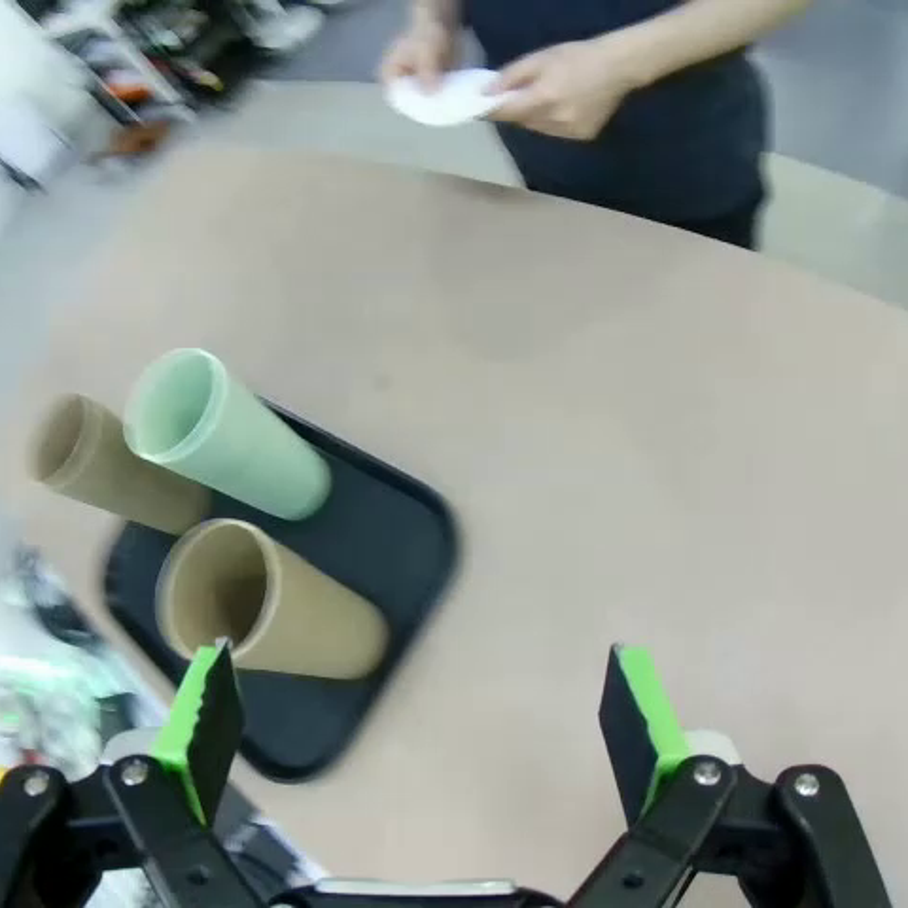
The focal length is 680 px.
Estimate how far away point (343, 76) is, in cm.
243.3
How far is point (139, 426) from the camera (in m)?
0.47
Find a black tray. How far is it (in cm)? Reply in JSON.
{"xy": [384, 538], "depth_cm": 53.5}
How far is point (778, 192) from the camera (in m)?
1.46
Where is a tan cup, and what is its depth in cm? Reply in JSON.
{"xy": [233, 585], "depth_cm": 44.7}
